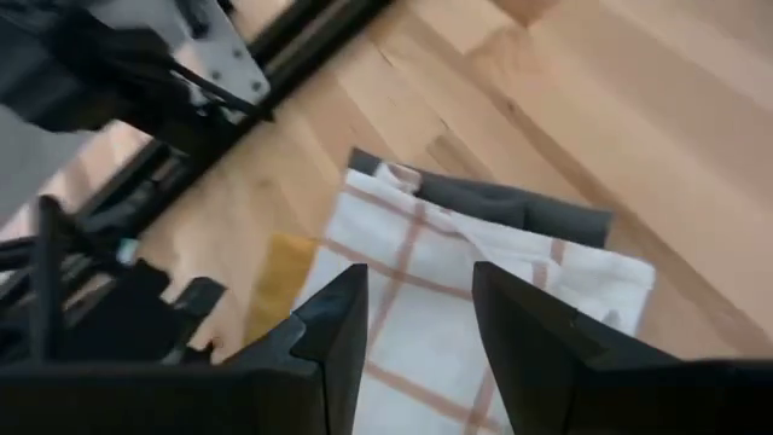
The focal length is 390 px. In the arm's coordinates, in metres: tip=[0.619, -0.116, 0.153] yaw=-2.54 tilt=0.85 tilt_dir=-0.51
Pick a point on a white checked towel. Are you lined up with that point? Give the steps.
White checked towel: at (435, 315)
Going straight down, the gripper lands at: (511, 331)
Gap right in the image ≈ -0.032 m
Gap up in the image ≈ 0.005 m
Image right, in the arm's axes = (cos(yaw), sin(yaw)) = (cos(-2.54), sin(-2.54)) = (-0.824, -0.566)
Image up, in the arm's axes = (-sin(yaw), cos(yaw)) = (0.566, -0.824)
Move = gap right · image right + gap up · image up = -0.032 · (-0.824, -0.566) + 0.005 · (0.566, -0.824) = (0.029, 0.014) m
Goal = tip + move = (0.619, -0.116) + (0.029, 0.014) = (0.648, -0.102) m
Length of the move = √(0.029² + 0.014²) = 0.032 m
Lined up (within 0.02 m)? 0.032 ≥ 0.02, so no
